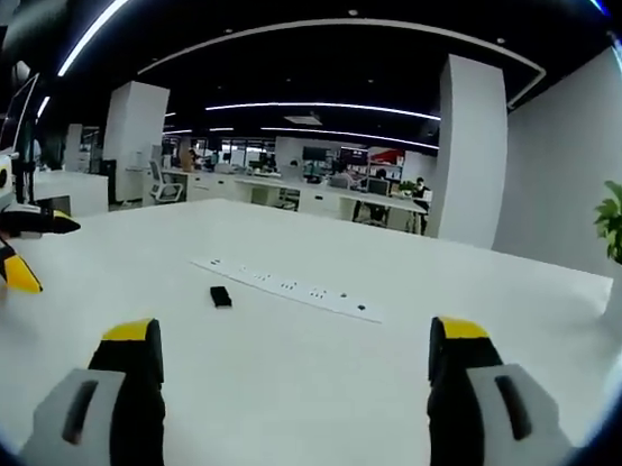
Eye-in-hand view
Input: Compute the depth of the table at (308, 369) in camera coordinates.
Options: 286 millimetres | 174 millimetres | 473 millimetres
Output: 174 millimetres
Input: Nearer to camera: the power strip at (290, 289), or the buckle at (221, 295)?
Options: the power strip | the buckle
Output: the buckle
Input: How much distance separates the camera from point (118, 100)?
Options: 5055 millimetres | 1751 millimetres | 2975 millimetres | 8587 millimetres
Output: 2975 millimetres
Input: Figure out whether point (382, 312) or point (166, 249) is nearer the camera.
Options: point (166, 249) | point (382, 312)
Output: point (382, 312)
